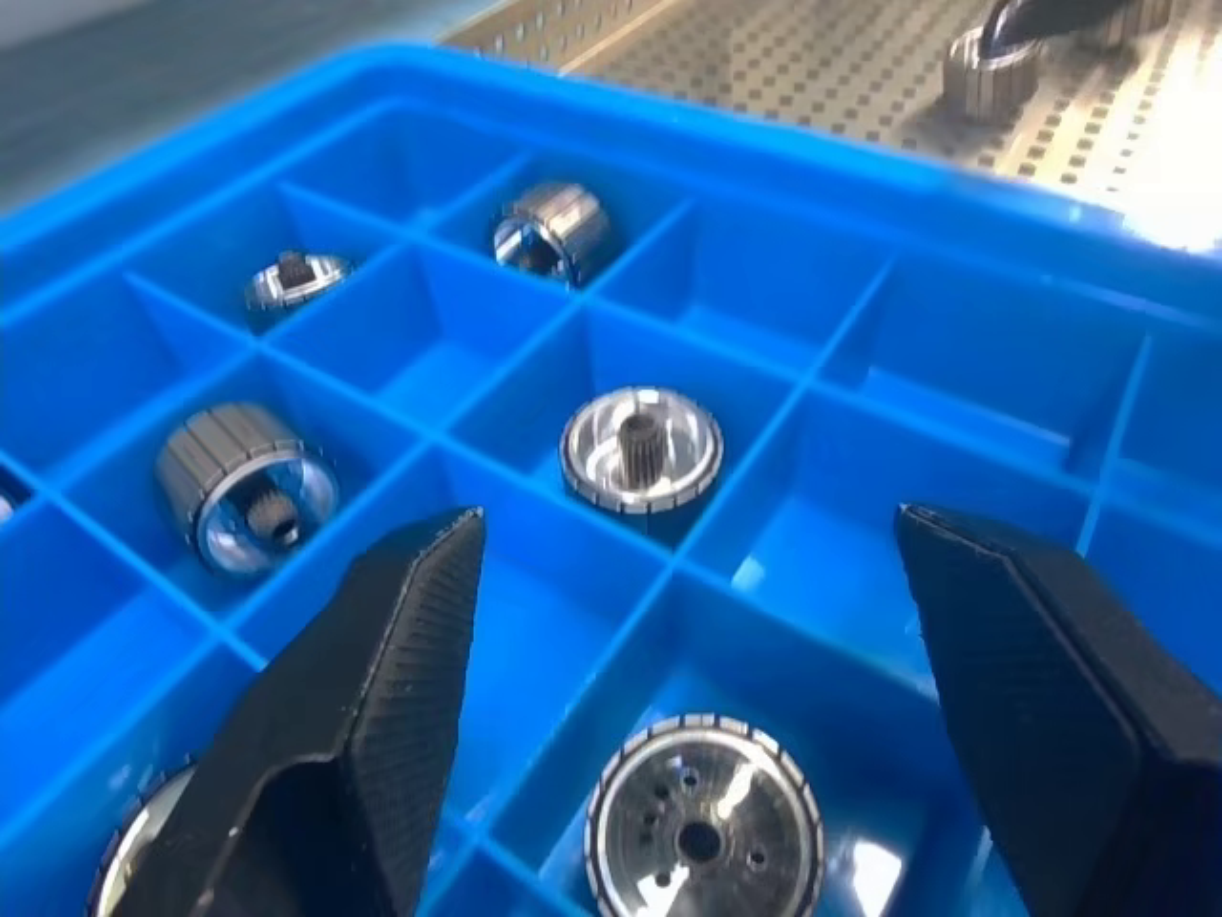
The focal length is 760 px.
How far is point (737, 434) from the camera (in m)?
0.17
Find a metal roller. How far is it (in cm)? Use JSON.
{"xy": [249, 488], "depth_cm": 15.7}
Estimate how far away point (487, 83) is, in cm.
21.5
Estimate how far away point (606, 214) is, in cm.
21.0
